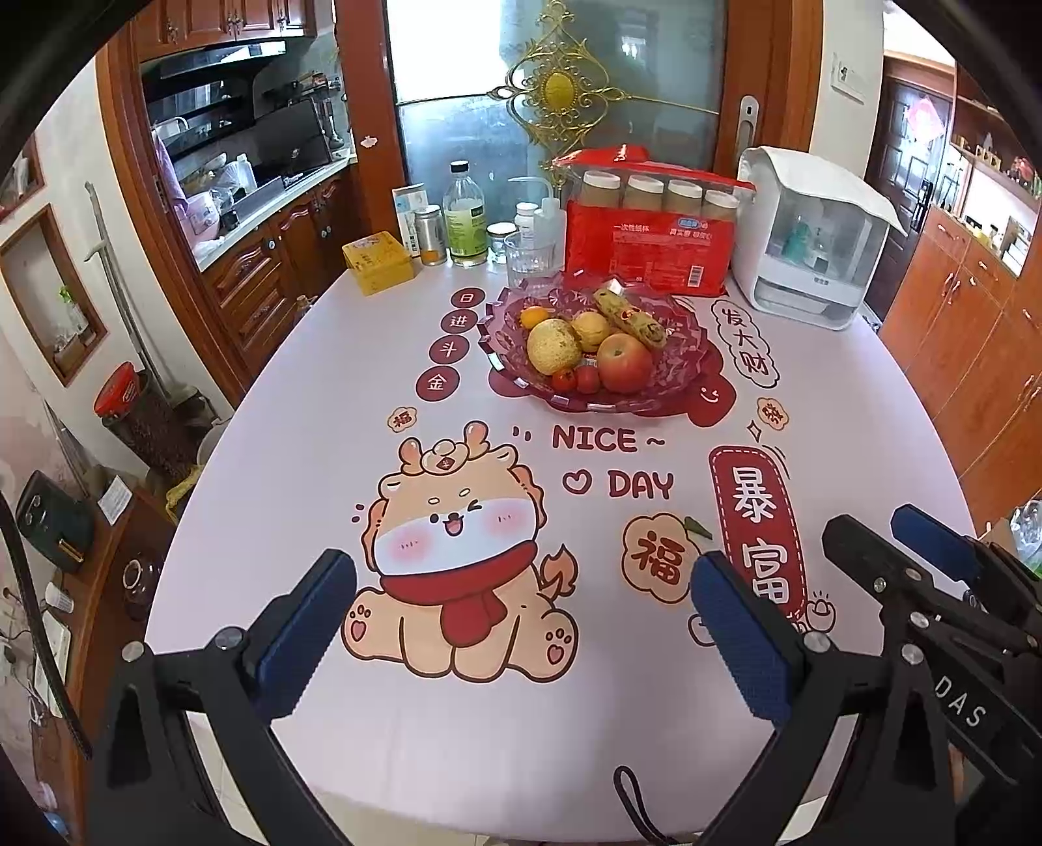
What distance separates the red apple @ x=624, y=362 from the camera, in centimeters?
41.9
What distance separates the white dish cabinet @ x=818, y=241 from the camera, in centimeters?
45.4
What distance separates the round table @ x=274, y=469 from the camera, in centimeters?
40.8
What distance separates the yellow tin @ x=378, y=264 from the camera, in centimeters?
61.2
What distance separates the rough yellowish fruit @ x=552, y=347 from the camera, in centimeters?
43.2
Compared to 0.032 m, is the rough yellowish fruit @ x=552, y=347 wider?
yep
